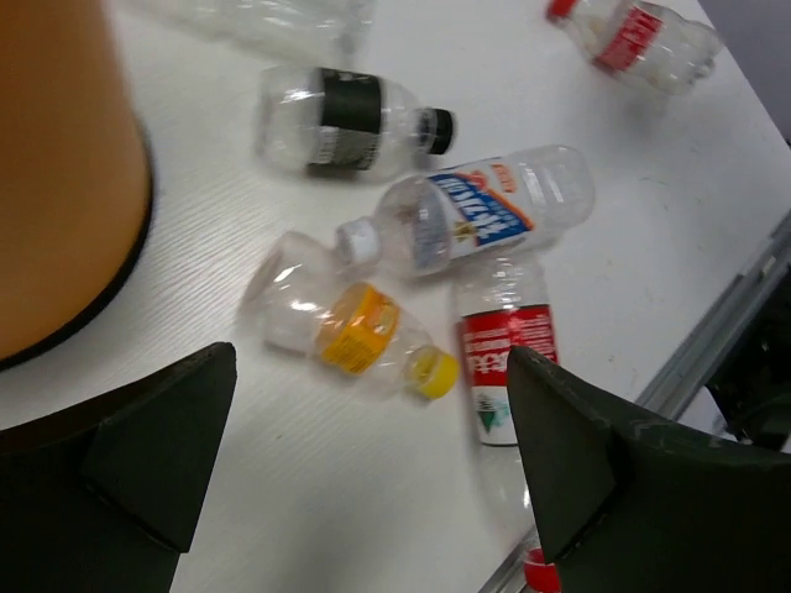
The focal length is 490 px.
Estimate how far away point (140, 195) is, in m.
0.277
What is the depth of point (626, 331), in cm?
42.9
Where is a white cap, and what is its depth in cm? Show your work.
Position in the image: (359, 247)
Endpoints: (352, 220), (363, 264)
Span in pixels = √((363 − 352)² + (264 − 220)²) = 45 px
Actual span ≈ 2.9 cm
Depth = focal length × actual span ÷ span in pixels = 490 × 2.9 ÷ 45 = 31.6 cm
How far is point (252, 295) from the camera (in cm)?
30.2
